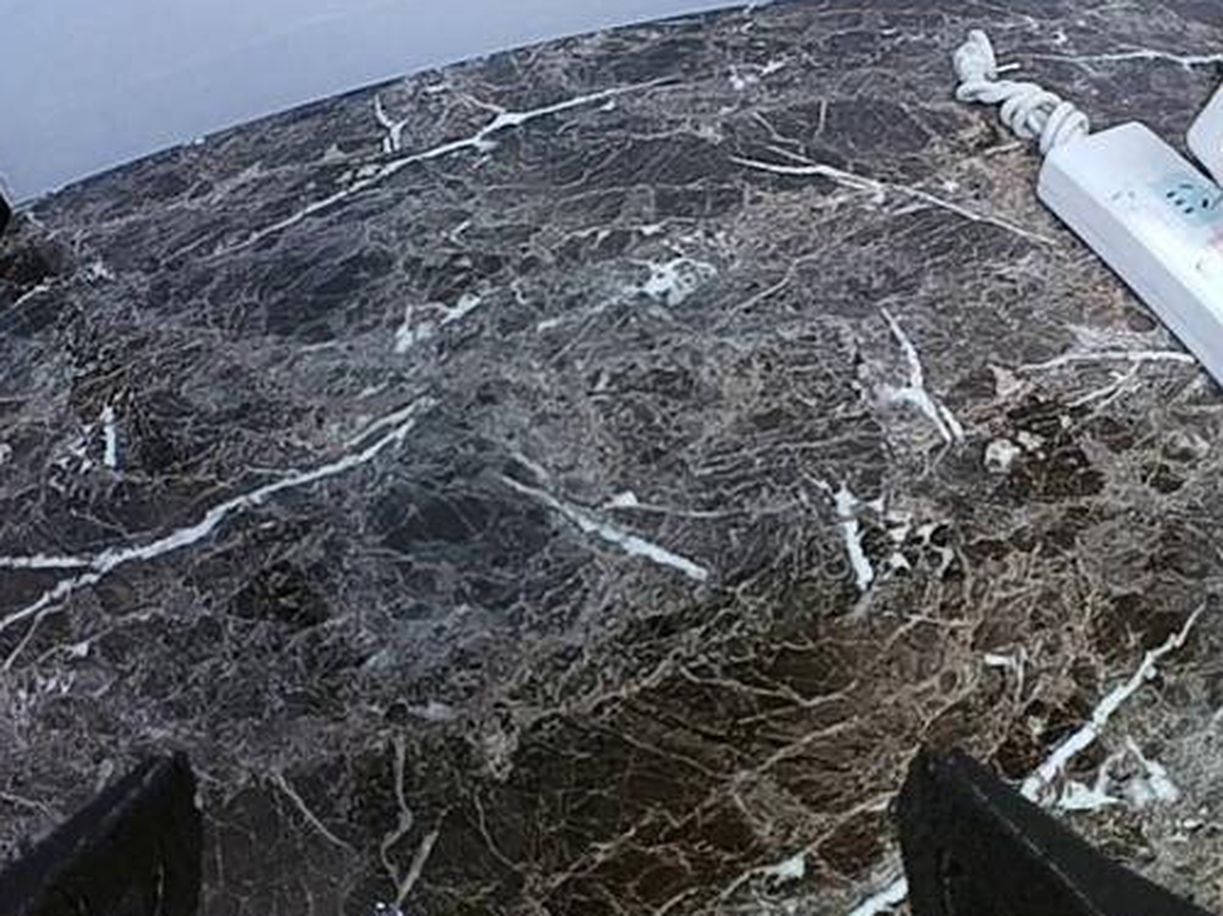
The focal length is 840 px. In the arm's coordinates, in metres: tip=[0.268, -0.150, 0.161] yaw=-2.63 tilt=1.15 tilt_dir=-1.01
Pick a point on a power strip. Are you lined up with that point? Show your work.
Power strip: at (1221, 282)
Going straight down, the gripper lands at: (619, 908)
Gap right in the image ≈ 0.278 m
Gap up in the image ≈ 0.189 m
Image right, in the arm's axes = (cos(yaw), sin(yaw)) = (cos(-2.63), sin(-2.63)) = (-0.872, -0.490)
Image up, in the arm's axes = (-sin(yaw), cos(yaw)) = (0.490, -0.872)
Move = gap right × image right + gap up × image up = 0.278 × (-0.872, -0.490) + 0.189 × (0.490, -0.872) = (-0.150, -0.301) m
New position = tip + move = (0.268, -0.150) + (-0.150, -0.301) = (0.118, -0.451) m
Distance to move = √((-0.150)² + (-0.301)²) = 0.336 m
Lined up (within 0.02 m)? 0.336 ≥ 0.02, so no
